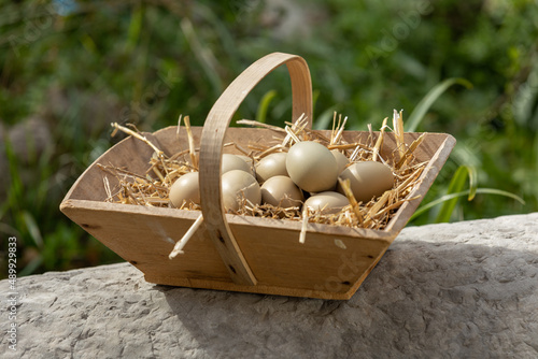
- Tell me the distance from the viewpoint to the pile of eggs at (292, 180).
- I'd say 702 millimetres.
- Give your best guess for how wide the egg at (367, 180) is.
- roughly 30 millimetres
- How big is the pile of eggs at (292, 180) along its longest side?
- Looks like 167 millimetres.
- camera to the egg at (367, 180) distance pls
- The egg at (367, 180) sits about 691 millimetres away.
